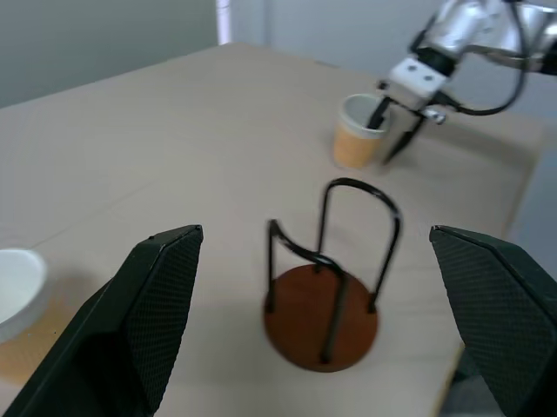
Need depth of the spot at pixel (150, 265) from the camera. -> 7.1 cm
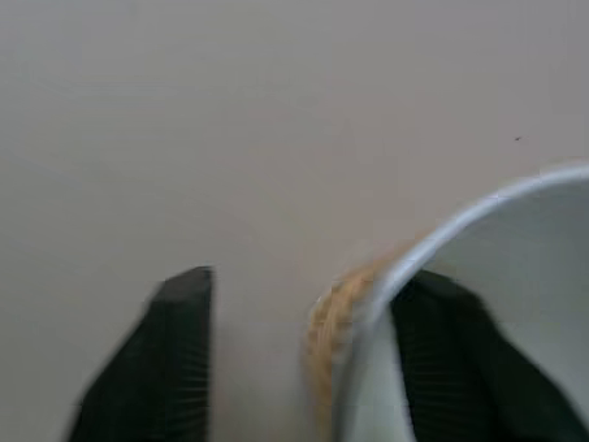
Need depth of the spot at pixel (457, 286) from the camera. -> 8.6 cm
